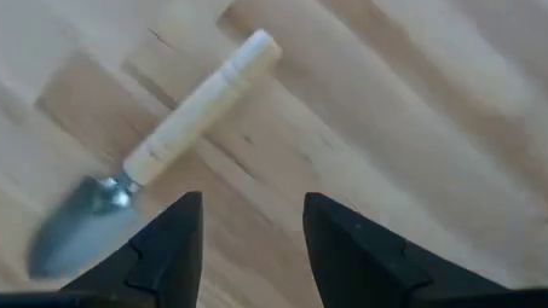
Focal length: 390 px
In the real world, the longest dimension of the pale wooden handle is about 10.1 cm.
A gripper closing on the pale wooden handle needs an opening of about 1.8 cm.
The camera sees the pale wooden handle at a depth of 20.1 cm.
